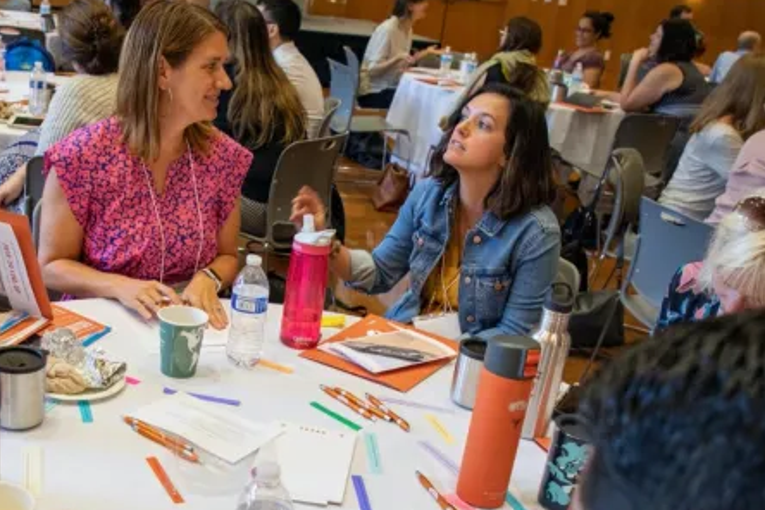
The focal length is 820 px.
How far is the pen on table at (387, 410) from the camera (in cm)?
154.4
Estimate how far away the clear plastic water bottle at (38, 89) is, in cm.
377.1
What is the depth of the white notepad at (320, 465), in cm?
135.5
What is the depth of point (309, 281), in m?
1.76
